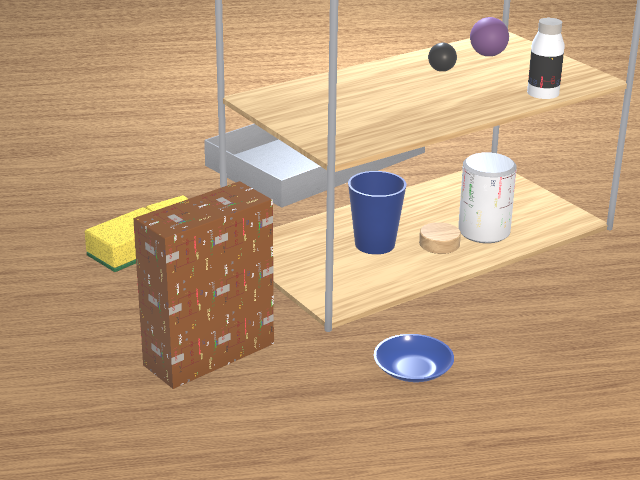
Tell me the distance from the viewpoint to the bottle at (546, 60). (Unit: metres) about 1.64 m
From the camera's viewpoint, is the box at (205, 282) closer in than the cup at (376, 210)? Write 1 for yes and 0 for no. 1
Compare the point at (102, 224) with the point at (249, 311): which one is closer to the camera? the point at (249, 311)
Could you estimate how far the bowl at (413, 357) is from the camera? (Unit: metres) about 1.52 m
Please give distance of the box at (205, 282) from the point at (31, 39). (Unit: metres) about 1.23 m
